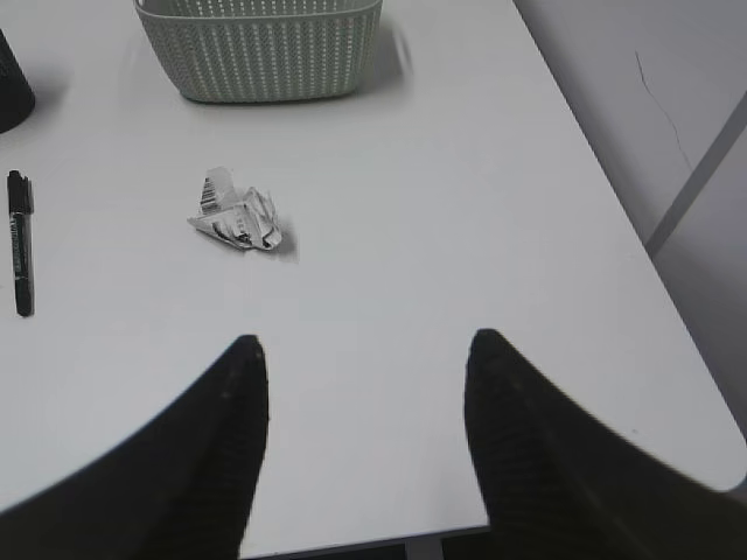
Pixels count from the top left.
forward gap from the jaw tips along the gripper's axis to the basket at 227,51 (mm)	408
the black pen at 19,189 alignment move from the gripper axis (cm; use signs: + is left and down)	+26.5, +6.3
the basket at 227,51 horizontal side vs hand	left
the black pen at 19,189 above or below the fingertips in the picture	above
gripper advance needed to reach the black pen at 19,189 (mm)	336
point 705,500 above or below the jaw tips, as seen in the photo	below
